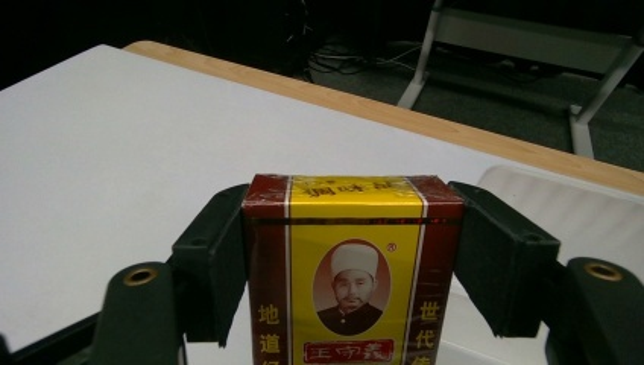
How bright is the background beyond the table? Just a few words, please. Very dark and dim
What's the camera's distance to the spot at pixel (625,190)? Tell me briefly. 36.2 cm from the camera.
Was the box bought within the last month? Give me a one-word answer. Unknown
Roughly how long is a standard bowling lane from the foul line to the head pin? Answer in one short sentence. It is about 18 metres, or 60 feet, long.
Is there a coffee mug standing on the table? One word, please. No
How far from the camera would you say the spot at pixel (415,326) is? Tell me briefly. The camera is 9.5 cm from the spot at pixel (415,326).
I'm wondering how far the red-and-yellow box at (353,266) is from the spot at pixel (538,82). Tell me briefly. It comes to 218.2 cm.
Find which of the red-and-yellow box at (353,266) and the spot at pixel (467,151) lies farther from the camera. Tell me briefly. The spot at pixel (467,151), by depth.
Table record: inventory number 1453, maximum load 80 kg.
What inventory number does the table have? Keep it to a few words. Number 1453
